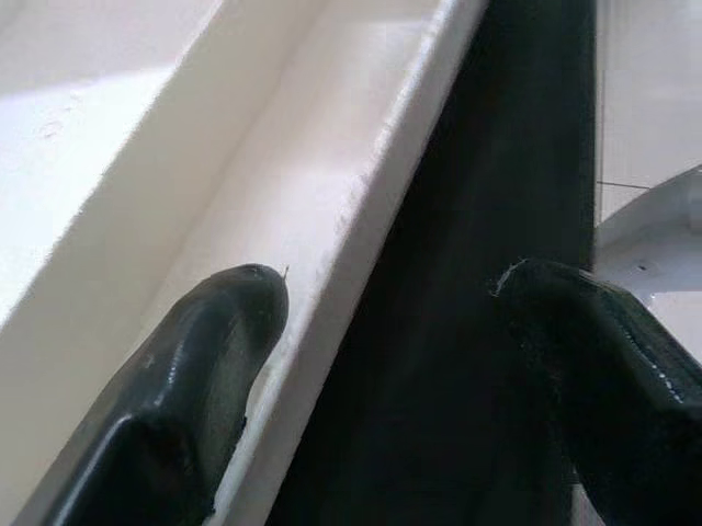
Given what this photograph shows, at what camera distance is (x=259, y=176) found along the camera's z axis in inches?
5.87

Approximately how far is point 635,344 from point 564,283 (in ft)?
0.057

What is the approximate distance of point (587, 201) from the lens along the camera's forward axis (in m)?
0.122

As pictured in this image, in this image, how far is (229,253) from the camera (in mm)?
138

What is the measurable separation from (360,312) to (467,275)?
0.029m

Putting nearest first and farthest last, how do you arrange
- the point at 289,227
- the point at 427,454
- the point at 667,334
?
the point at 667,334 < the point at 427,454 < the point at 289,227

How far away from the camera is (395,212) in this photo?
0.403ft

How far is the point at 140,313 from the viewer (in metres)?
0.128

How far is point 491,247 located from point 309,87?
9.0cm

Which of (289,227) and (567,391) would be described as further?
(289,227)

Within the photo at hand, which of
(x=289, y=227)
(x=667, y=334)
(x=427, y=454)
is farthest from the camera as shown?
(x=289, y=227)

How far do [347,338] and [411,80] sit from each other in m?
0.070

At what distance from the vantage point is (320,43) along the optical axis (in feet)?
0.547

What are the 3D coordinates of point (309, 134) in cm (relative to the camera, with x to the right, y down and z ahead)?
(-1.6, -4.4, 15.2)

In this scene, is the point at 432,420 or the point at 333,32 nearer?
the point at 432,420

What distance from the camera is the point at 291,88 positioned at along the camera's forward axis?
0.162 meters

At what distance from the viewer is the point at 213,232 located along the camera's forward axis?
0.143m

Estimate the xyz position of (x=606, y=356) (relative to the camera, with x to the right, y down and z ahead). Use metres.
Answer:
(0.038, 0.014, 0.066)

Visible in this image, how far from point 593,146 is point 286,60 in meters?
0.109

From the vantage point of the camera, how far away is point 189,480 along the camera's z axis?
0.060m

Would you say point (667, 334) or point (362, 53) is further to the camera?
point (362, 53)

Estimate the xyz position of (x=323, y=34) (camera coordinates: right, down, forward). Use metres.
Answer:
(-0.012, -0.086, 0.168)

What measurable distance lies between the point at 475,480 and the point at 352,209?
65 millimetres
